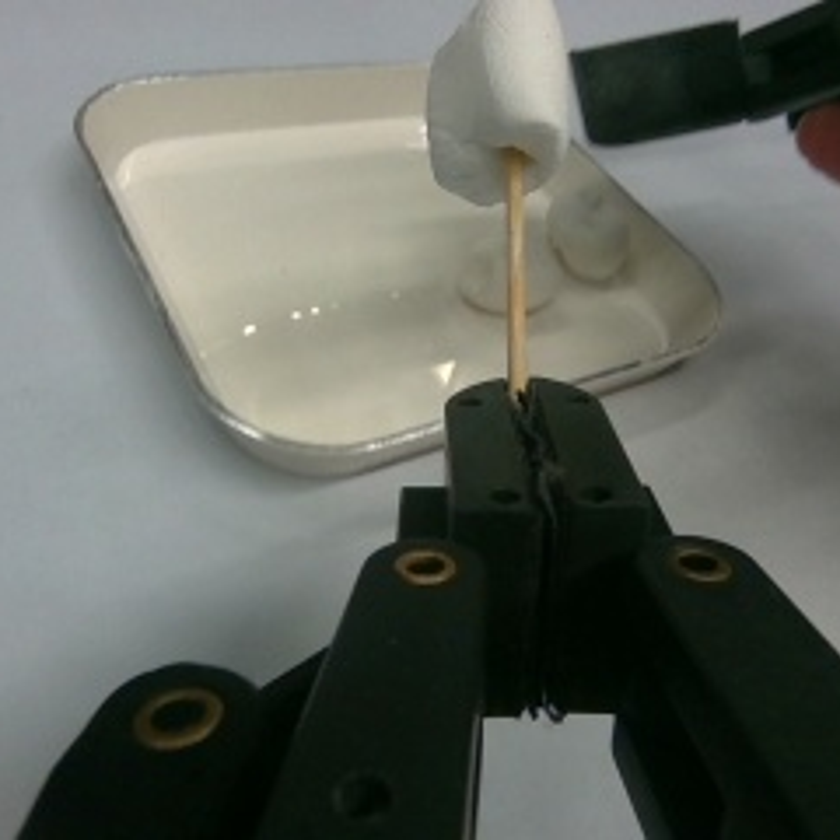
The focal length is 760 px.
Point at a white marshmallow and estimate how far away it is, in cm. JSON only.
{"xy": [498, 71], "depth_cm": 12.7}
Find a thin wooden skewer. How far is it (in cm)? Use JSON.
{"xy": [512, 155], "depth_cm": 14.3}
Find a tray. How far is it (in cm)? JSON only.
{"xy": [302, 243], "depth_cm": 22.0}
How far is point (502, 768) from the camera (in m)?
0.139
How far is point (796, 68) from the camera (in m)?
0.171
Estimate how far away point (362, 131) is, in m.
0.266
